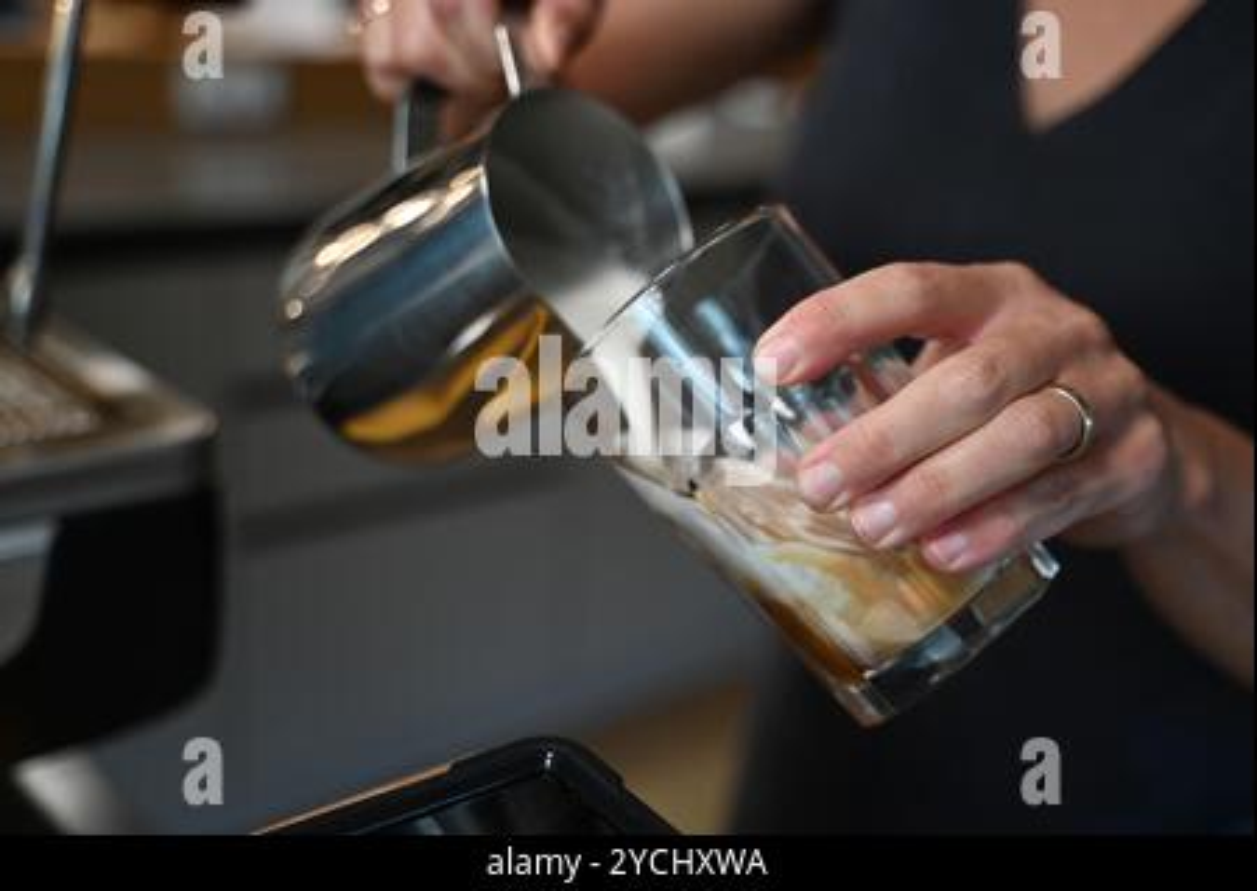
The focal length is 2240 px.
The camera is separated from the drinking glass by 20.2 inches.
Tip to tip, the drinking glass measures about 4.4 inches.
